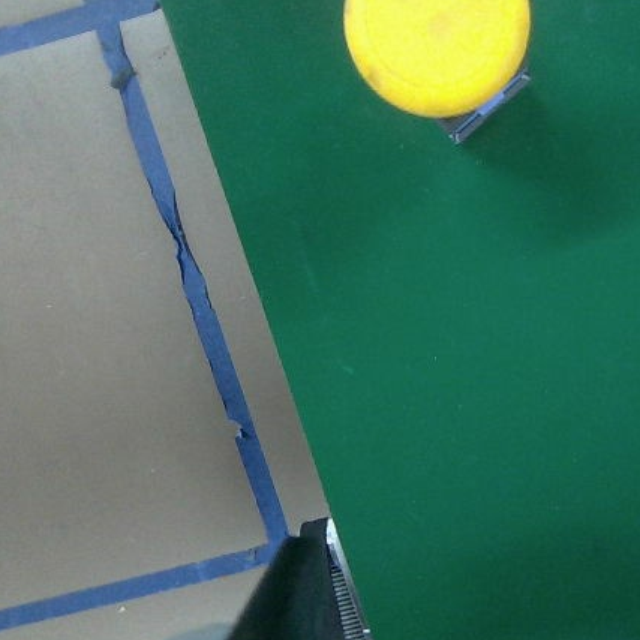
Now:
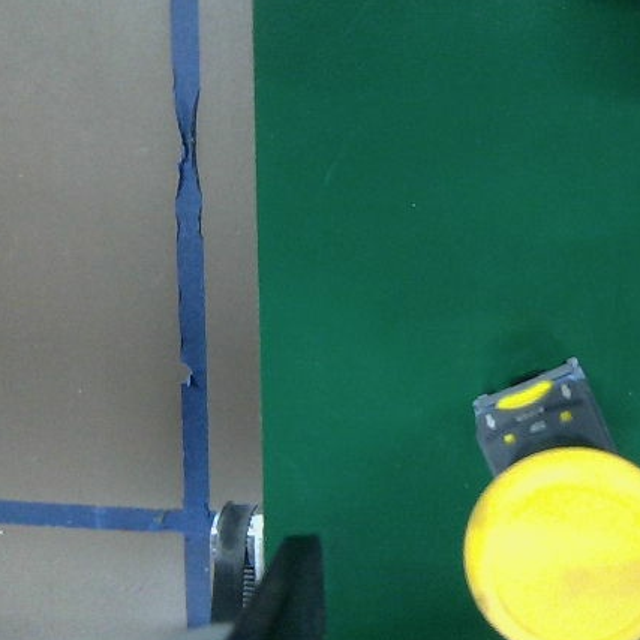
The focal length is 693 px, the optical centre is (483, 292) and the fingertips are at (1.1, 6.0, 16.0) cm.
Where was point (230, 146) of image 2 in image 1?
[213, 228]
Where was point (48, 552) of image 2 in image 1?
[167, 614]
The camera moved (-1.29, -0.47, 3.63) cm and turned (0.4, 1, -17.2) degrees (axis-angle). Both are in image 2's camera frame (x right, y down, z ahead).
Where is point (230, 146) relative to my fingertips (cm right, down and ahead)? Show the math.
In image 1: (213, 228)
Lens distortion: small
Without the rotation = (213, 228) rotated by (-0.4, -1, 17.2) degrees = (230, 153)
Disparity in y = 153 - 146 = 7 px, too small to triangulate
Depth by eye ~ 25.0 cm
Right of the camera = (x - centre x) * depth / focal length = (230 - 483) * 25.0 / 693 = -9.1 cm
Down from the camera = (y - centre y) * depth / focal length = (146 - 292) * 25.0 / 693 = -5.3 cm
From the fingertips = (right, down, depth) - fingertips = (-9.1, -5.3, 25.0) - (1.1, 6.0, 16.0) = (-10.2, -11.3, 9.0) cm
If I closed now, would that point be between the fingertips? no
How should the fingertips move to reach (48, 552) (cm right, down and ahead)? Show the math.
In image 1: (167, 614)
Lens distortion: small
Without the rotation = (167, 614) rotated by (-0.4, -1, 17.2) degrees = (68, 512)
Disparity in y = 512 - 552 = -40 px
Pixels from centre = 512 - 292 = 220 px
Depth = (focal length * move down - pixels from centre * move ahead) / disparity = (693 * (-0.47) - 220 * 3.63) / (-40) = (-325.71 - 798.6) / (-40) = -1124.31 / (-40) = 28.1 cm
Right of the camera ~ -17.8 cm
Down from the camera ~ 10.6 cm
From the fingertips = (right, down, depth) - fingertips = (-17.8, 10.6, 28.1) - (1.1, 6.0, 16.0) = (-18.9, 4.6, 12.1) cm
If I closed now, would that point be between the fingertips? no
